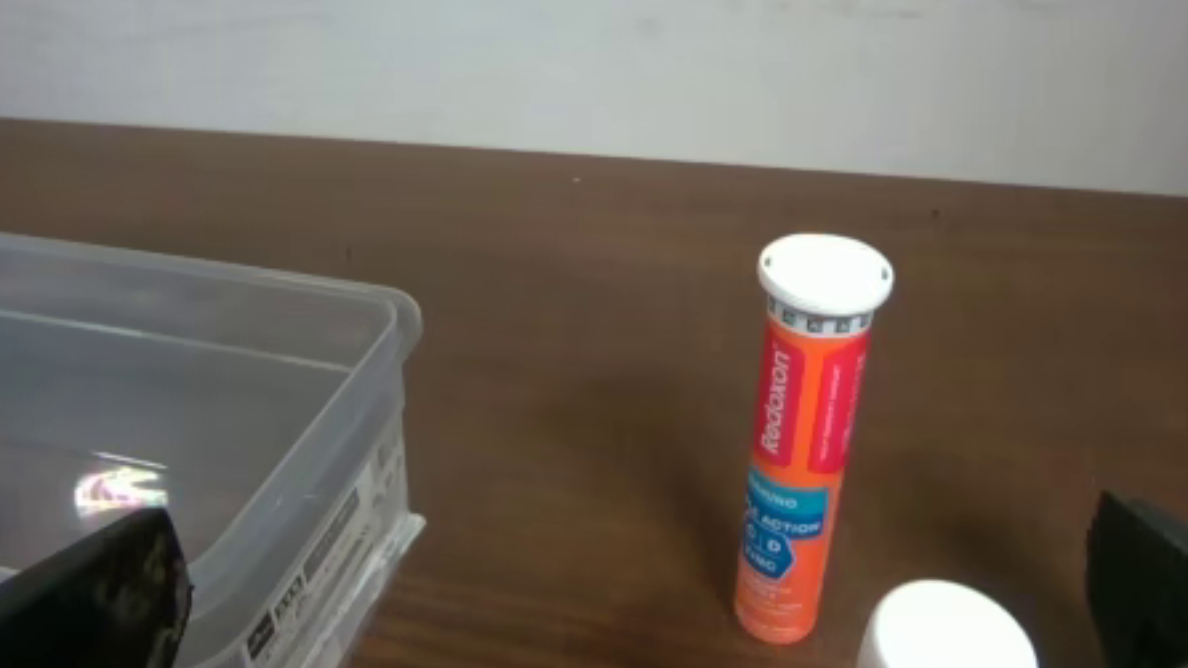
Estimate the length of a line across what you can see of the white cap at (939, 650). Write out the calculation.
True size: about 3.0 cm
Edge pixels: (861, 650), (1032, 650)
Apparent size = 1032 - 861 = 171 px
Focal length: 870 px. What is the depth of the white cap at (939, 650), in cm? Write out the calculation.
Distance from the camera = focal length * true size / apparent size = 870 * 3.0 / 171 = 15.3 cm
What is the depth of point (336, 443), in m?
0.226
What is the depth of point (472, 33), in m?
0.597
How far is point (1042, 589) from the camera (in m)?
0.296
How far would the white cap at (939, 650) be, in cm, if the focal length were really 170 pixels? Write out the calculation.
Distance from the camera = focal length * true size / apparent size = 170 * 3.0 / 171 = 3.0 cm
